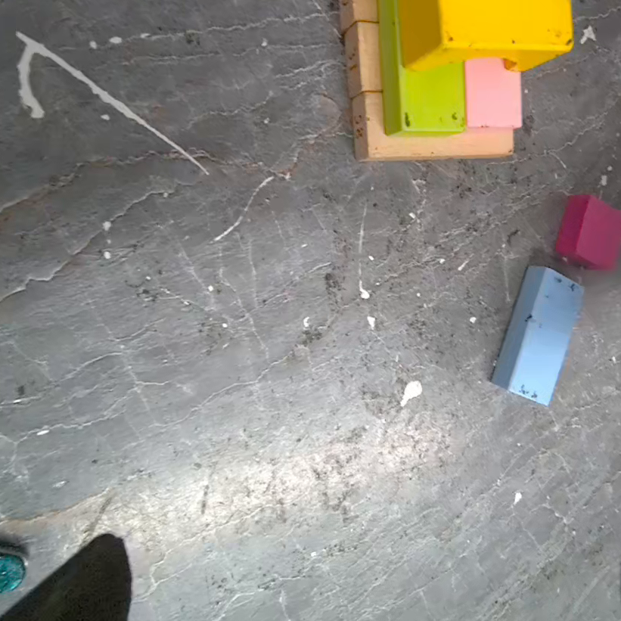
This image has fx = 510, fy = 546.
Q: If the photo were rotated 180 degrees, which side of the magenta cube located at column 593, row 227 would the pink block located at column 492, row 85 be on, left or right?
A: right
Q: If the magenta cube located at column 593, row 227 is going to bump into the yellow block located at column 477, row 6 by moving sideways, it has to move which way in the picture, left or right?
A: left
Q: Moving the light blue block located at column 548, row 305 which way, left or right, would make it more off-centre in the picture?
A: right
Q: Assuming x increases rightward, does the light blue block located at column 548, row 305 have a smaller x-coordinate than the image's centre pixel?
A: no
